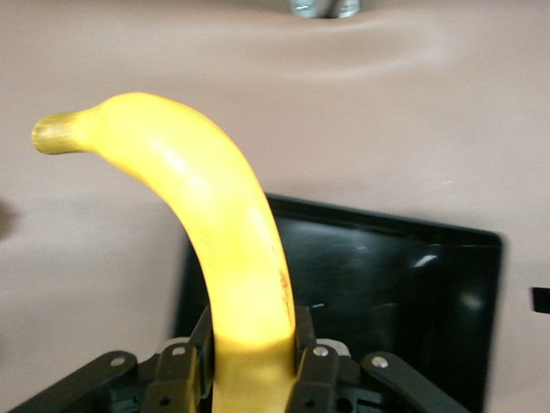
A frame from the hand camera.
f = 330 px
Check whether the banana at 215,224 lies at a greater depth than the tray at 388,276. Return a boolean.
False

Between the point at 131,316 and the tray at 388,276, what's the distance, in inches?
Somewhere around 12.5 inches.

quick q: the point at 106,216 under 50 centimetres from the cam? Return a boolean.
True

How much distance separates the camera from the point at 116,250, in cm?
The point at 116,250 sits about 39.3 centimetres away.

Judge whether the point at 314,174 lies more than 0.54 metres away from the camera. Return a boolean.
False

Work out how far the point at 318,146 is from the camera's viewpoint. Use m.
It's 0.425 metres away.

